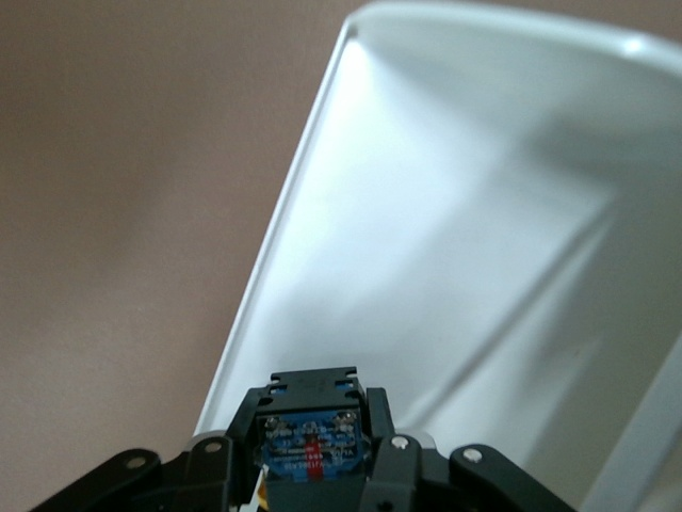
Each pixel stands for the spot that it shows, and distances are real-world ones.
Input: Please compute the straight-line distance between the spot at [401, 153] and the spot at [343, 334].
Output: 0.109 m
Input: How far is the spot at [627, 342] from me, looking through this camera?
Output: 0.222 m
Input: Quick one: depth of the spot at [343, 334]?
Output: 0.244 m
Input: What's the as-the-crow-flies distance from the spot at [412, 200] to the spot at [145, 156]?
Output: 0.151 m
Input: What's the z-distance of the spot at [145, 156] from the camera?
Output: 0.230 m
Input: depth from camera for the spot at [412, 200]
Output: 0.228 m
